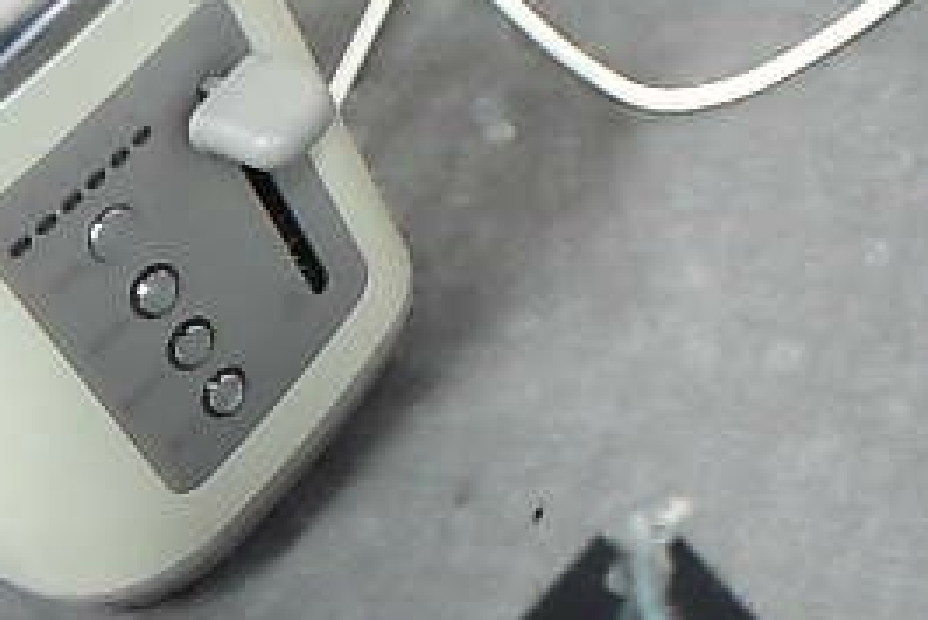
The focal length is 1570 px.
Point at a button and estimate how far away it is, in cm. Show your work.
Location: (257, 113)
Endpoints: (221, 156), (310, 67)
Span in pixels = √((310 − 221)² + (156 − 67)²) = 126 px
Actual span ≈ 3.1 cm
Distance = focal length × actual span / span in pixels = 1570 × 3.1 / 126 = 38.6 cm
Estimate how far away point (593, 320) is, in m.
0.489
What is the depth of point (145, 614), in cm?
45.3
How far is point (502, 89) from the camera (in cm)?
57.1
